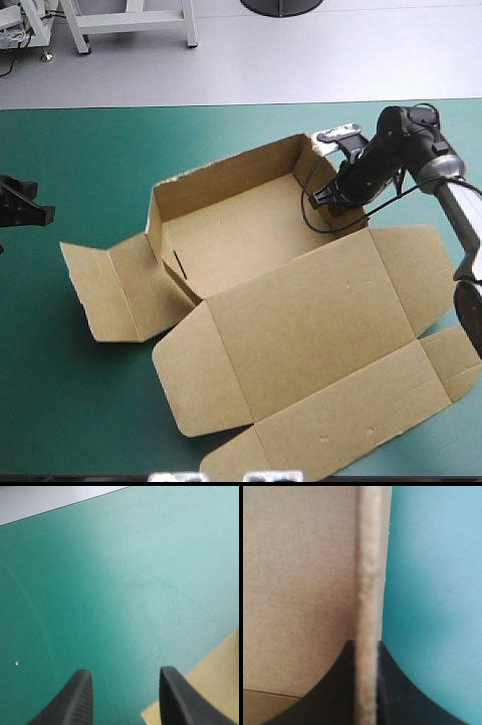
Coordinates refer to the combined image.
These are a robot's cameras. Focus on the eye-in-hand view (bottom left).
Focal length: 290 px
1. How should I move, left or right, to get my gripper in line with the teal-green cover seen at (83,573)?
left
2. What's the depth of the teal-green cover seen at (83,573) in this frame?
49.9 cm
